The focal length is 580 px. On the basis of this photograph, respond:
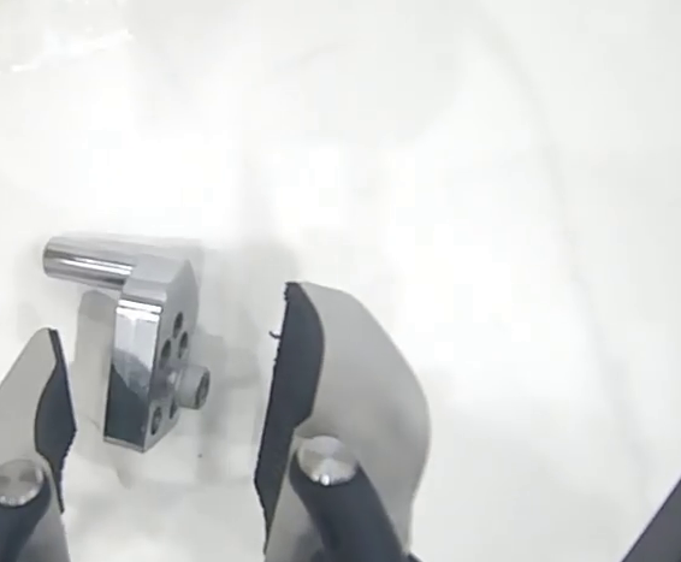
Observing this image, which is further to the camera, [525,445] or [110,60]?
[525,445]

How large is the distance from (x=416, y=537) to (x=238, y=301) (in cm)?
7.9

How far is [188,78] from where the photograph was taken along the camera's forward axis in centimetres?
12.6

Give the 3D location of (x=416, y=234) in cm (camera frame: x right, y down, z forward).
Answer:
(1.6, -1.1, 14.3)

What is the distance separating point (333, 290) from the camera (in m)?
0.13

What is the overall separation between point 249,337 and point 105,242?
0.04 meters

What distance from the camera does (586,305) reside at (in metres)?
0.15

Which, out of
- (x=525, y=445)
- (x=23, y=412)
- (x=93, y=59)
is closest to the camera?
(x=23, y=412)

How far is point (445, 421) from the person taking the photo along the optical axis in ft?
0.49

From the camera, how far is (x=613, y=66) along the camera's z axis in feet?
0.49

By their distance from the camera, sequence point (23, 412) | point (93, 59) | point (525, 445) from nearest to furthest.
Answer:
point (23, 412) → point (93, 59) → point (525, 445)

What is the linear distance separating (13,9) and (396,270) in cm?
10.5

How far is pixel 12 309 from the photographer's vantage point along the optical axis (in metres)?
0.12

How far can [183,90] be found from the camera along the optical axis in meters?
0.13

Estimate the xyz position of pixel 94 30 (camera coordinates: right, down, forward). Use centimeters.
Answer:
(-5.3, -5.6, 12.0)

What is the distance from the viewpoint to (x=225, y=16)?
0.13m

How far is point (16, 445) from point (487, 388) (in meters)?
0.11

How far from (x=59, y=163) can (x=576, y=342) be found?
0.13 meters

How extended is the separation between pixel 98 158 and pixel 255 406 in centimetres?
7.0

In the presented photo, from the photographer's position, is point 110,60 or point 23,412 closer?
point 23,412

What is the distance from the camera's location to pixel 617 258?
0.509 feet

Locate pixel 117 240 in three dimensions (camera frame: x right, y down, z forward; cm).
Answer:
(-5.2, -1.0, 12.7)

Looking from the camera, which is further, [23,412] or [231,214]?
[231,214]
